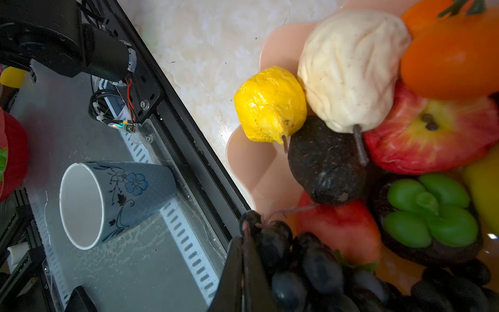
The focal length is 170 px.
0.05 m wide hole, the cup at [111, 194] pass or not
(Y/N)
N
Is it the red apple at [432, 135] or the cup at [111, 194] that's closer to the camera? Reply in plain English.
The red apple, it seems.
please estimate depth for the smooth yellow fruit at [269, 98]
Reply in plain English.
0.115 m from the camera.
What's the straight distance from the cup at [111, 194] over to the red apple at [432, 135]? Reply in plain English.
Approximately 0.250 m.
